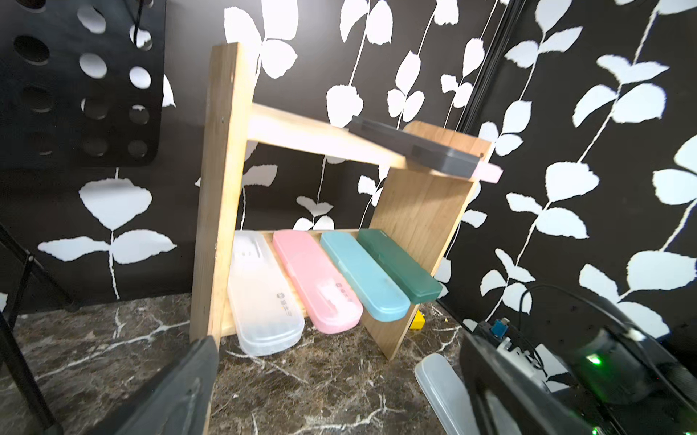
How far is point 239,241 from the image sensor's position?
39.5 cm

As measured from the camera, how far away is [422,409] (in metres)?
0.485

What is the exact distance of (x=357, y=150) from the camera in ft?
0.883

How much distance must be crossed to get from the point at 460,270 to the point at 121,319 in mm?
924

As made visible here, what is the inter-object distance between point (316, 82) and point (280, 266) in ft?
1.275

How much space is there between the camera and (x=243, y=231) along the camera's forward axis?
0.421m

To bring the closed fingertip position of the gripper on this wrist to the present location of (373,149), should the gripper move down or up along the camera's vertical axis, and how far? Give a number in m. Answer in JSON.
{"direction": "up", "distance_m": 0.118}

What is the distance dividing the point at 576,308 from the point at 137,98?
53.9 centimetres

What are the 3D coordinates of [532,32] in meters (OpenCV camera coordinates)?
(0.549, -0.486, 0.704)

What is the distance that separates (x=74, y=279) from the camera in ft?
1.539

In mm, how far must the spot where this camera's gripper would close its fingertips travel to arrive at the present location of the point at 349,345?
529

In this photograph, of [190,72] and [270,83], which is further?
[270,83]

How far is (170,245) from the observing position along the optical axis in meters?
0.533

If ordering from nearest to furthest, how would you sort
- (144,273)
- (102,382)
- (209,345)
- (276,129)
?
(209,345), (276,129), (102,382), (144,273)

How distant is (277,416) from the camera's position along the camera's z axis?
40.4 cm

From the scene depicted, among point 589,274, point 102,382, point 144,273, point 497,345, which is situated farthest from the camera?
point 589,274

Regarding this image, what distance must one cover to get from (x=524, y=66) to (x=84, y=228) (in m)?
1.129

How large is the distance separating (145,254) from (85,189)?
15.5cm

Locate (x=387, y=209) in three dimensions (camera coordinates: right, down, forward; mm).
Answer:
(108, -5, 579)

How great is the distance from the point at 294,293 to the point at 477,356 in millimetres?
292

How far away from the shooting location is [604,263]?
57.2cm

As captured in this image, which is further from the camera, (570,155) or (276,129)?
(570,155)

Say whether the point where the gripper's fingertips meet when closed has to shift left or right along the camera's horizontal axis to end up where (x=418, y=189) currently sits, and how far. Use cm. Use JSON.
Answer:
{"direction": "right", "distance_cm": 15.8}

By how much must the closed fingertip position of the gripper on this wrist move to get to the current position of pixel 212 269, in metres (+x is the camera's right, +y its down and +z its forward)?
(-0.132, 0.005, 0.154)

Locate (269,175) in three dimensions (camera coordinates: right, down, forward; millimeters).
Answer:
(-174, -81, 587)

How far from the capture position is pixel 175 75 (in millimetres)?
422
